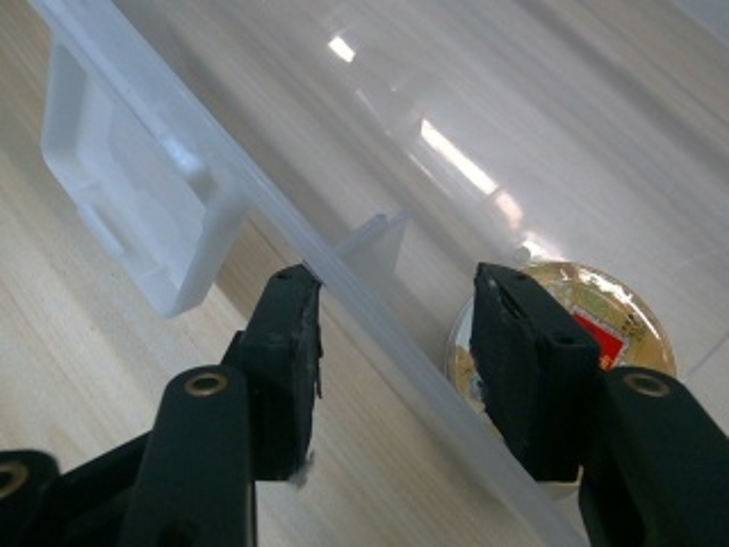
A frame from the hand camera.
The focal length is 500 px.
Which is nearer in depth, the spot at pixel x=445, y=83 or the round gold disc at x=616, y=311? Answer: The round gold disc at x=616, y=311
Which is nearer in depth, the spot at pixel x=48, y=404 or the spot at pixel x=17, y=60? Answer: The spot at pixel x=48, y=404
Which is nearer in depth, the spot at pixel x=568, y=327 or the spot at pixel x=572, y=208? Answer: The spot at pixel x=568, y=327
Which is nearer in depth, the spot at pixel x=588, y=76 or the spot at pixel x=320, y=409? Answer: The spot at pixel x=320, y=409
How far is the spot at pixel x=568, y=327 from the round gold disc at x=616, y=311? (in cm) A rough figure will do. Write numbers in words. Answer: Nine centimetres
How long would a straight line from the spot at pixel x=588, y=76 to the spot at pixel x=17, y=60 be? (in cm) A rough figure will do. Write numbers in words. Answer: Twenty-five centimetres
